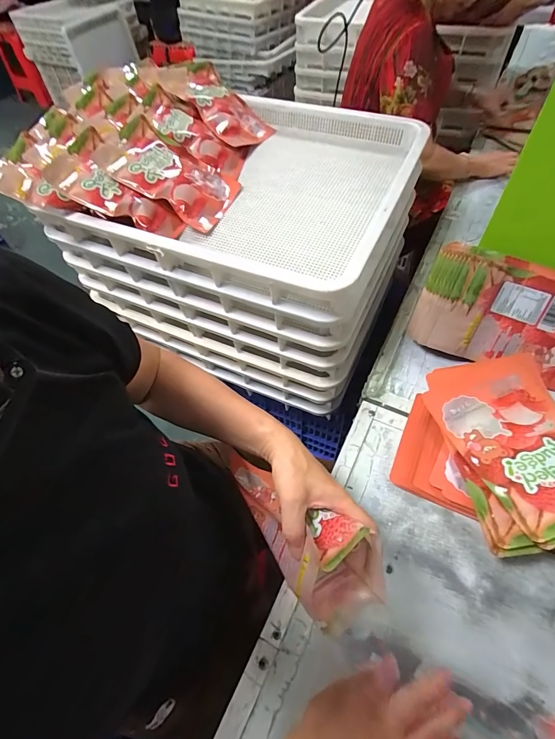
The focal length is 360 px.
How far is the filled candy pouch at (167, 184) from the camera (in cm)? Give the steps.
Opposite edges: (101, 144), (220, 219)
Actual span ~ 24.9 cm
Span in pixels = sqrt((220 - 101)**2 + (219 - 144)**2) = 141 px
Distance = focal length * actual span / span in pixels = 360 * 24.9 / 141 = 63.6 cm
